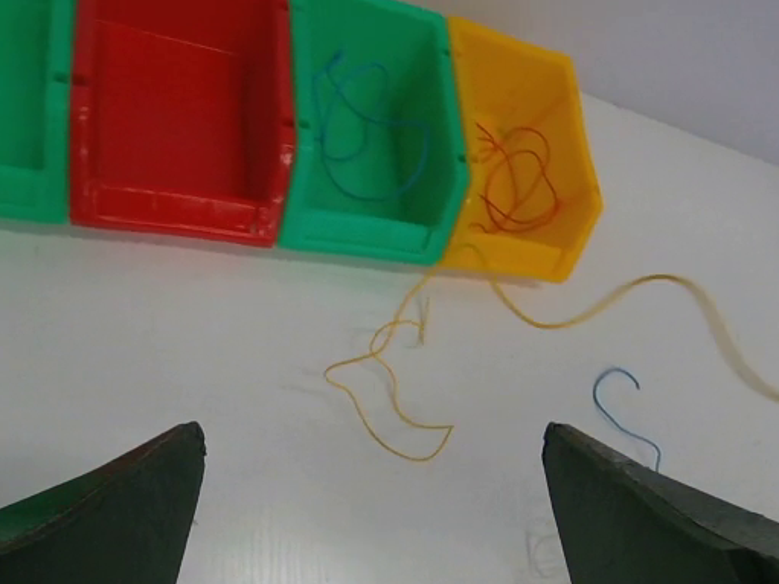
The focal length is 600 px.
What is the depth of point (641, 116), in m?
0.64
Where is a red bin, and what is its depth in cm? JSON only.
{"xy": [183, 92], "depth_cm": 41.3}
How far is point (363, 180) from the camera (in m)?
0.46
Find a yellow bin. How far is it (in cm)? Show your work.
Position in the image: (532, 206)
Opposite edges: (521, 275), (526, 44)
Span in the image = sqrt((526 - 521)^2 + (275 - 44)^2) = 231 px
Actual span ≈ 18.4 cm
Distance from the camera = focal length * actual span / span in the image = 600 * 18.4 / 231 = 47.8 cm
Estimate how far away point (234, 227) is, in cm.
36.9
